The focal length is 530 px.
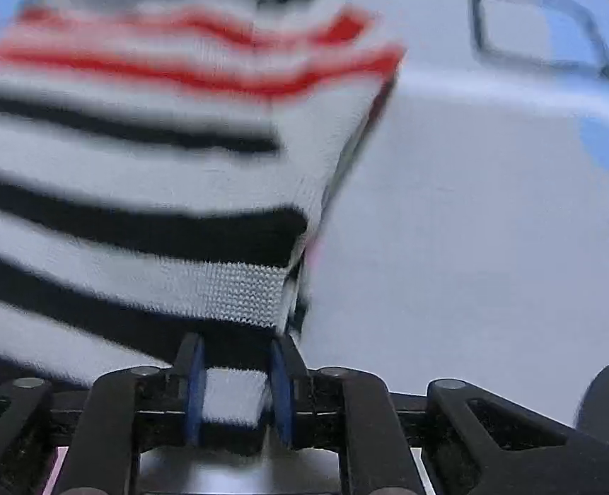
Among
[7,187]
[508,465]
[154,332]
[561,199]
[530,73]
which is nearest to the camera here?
[508,465]

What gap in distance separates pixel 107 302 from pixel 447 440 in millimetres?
115

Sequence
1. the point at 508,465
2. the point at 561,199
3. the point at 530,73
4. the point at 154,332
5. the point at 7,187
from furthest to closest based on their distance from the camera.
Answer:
the point at 530,73, the point at 561,199, the point at 7,187, the point at 154,332, the point at 508,465

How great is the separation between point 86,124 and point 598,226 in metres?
0.247

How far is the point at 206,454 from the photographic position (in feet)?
0.525

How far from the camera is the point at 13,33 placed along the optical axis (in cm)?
24.1

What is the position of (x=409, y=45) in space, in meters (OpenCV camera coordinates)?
(0.071, -0.131, 0.328)

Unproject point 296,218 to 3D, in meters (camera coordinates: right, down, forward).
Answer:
(-0.003, -0.010, 0.175)

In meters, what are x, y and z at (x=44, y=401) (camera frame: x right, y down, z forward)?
(-0.044, 0.027, 0.082)

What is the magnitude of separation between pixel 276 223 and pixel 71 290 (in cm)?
7.2

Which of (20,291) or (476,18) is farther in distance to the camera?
(476,18)

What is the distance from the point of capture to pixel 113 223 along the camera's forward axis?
0.185m

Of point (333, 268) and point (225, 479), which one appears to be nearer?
point (225, 479)

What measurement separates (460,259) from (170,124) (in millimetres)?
136

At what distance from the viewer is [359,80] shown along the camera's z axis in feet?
0.778

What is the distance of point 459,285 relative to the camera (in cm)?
21.7

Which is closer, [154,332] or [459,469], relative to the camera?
[459,469]

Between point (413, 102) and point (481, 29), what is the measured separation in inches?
4.60

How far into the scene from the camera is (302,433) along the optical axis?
0.096 metres

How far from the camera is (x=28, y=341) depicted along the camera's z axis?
0.513 feet

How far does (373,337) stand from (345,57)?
0.444ft

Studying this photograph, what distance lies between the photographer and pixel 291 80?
231mm

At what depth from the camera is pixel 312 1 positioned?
0.281m
